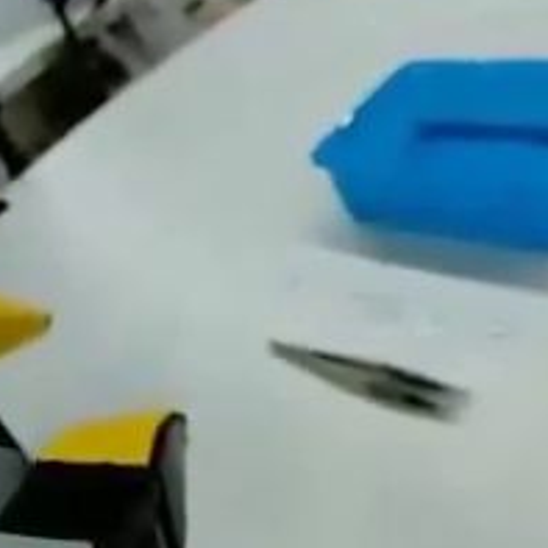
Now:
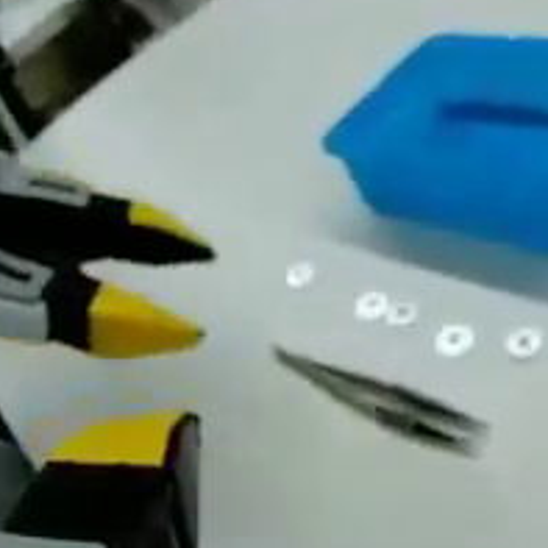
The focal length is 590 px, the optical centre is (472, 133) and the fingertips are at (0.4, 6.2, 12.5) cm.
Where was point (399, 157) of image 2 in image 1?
[378, 170]
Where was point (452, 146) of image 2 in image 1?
[426, 160]
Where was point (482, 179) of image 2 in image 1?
[457, 179]
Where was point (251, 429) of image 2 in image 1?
[247, 413]
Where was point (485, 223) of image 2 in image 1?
[460, 223]
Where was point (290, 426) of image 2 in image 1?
[284, 408]
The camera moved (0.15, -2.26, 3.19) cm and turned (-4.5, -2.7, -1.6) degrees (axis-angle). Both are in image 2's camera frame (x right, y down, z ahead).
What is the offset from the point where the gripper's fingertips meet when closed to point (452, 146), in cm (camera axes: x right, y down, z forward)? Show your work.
Same point in image 1: (426, 160)
Lens distortion: small
Without the rotation = (426, 160) rotated by (4.5, 2.7, 1.6) degrees = (454, 113)
Shift in y = 113 - 146 = -33 px
Pixels from centre = 113 - 133 = -20 px
Depth = (focal length * move down - pixels from centre * move ahead) / shift = (590 * (-2.26) - (-20) * 3.19) / (-33) = (-1333.4 - (-63.8)) / (-33) = -1269.6 / (-33) = 38.5 cm
Right of the camera = (x - centre x) * depth / focal length = (452 - 472) * 38.5 / 590 = -1.3 cm
Down from the camera = (y - centre y) * depth / focal length = (146 - 133) * 38.5 / 590 = 0.8 cm
Offset = (right, down, depth) - fingertips = (-1.3, 0.8, 38.5) - (0.4, 6.2, 12.5) = (-1.7, -5.4, 26.0) cm
Is that point where the fingertips would close? no
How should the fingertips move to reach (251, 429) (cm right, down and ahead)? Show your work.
Same point in image 1: (247, 413)
Lens distortion: significant, but it mostly cancels in the depth
Without the rotation = (247, 413) rotated by (4.5, 2.7, 1.6) degrees = (278, 348)
Shift in y = 348 - 429 = -81 px
Pixels from centre = 348 - 133 = 215 px
Depth = (focal length * move down - pixels from centre * move ahead) / shift = (590 * (-2.26) - 215 * 3.19) / (-81) = (-1333.4 - 685.85) / (-81) = -2019.25 / (-81) = 24.9 cm
Right of the camera ≈ -10.8 cm
Down from the camera ≈ 14.6 cm
Offset = (right, down, depth) - fingertips = (-10.8, 14.6, 24.9) - (0.4, 6.2, 12.5) = (-11.2, 8.4, 12.4) cm
Is that point where the fingertips would close? no
